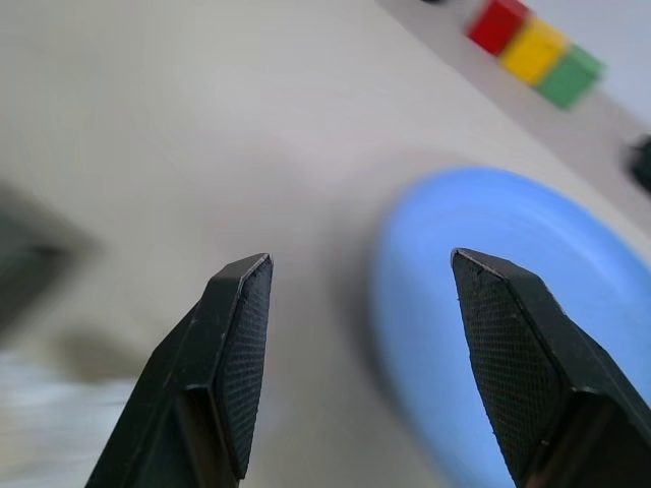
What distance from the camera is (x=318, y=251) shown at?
0.602ft

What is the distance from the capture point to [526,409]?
0.219ft

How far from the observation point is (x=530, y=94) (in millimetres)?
398

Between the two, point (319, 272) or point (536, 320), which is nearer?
point (536, 320)

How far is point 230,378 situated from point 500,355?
0.163 ft

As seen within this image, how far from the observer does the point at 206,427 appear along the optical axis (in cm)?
6.3

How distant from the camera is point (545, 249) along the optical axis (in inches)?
9.60

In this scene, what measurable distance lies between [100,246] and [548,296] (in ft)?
0.490

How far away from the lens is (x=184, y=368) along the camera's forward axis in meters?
0.062

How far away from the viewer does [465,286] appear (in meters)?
0.096

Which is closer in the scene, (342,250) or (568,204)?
(342,250)

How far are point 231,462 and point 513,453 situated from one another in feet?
0.163

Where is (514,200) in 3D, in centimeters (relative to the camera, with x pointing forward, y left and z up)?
(25.4, -12.3, 2.7)

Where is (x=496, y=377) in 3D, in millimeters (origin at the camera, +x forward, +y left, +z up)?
(77, -34, -26)

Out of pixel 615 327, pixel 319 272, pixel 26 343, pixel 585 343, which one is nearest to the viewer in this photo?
pixel 585 343

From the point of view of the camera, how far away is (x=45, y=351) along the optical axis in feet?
0.413

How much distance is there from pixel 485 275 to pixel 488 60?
40.0cm

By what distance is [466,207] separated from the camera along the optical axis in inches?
9.30

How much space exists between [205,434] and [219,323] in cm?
1.7

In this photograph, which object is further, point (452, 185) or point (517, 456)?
point (452, 185)

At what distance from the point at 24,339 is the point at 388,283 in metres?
0.133

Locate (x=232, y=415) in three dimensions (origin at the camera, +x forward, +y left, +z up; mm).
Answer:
(67, 15, -29)

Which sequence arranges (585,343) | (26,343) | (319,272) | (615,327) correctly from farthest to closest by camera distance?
(615,327) > (319,272) > (26,343) > (585,343)
